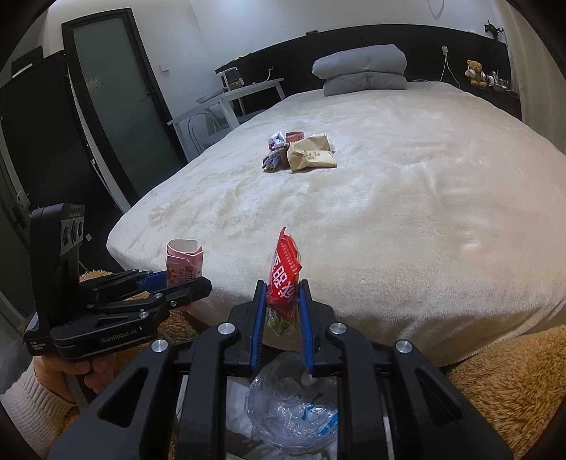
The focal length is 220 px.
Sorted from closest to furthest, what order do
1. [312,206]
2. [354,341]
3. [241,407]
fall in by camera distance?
[354,341] → [312,206] → [241,407]

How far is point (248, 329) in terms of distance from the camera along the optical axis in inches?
3.12

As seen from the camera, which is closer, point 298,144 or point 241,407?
point 298,144

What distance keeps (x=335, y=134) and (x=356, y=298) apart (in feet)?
1.370

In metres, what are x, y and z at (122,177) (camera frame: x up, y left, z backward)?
(0.394, 1.087, -1.171)

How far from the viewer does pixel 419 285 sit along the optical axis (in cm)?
17.9

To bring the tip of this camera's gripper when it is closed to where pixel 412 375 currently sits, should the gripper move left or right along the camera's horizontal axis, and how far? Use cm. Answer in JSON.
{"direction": "right", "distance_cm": 4.1}

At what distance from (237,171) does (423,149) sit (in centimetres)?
39.5

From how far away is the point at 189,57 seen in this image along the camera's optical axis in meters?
1.447

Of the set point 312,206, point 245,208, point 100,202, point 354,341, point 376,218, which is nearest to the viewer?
point 354,341

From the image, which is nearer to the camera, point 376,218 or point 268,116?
point 376,218

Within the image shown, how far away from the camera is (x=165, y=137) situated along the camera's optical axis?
57.22 inches

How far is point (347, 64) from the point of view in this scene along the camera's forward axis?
3.578 feet

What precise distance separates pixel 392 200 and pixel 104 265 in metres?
1.462

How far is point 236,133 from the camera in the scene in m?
0.920

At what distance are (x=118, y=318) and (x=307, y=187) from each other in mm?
293

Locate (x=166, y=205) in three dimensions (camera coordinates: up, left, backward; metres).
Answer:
(0.064, 0.251, -0.432)

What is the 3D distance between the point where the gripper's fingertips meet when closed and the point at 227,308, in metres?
0.198

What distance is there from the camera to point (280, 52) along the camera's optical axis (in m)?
1.499

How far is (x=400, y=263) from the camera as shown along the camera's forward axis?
0.653ft

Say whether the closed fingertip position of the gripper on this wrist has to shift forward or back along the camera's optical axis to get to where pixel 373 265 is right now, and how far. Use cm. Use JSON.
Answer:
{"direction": "forward", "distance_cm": 8.3}

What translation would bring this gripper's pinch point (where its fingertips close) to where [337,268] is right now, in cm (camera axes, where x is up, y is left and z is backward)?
(0.0, -6.0, -9.8)

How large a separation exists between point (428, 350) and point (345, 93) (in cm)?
155.0

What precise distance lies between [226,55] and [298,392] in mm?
2691

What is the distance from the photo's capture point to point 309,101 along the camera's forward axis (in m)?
1.238

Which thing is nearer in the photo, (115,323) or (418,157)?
(115,323)

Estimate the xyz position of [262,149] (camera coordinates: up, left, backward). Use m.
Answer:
(0.232, 0.048, -0.562)
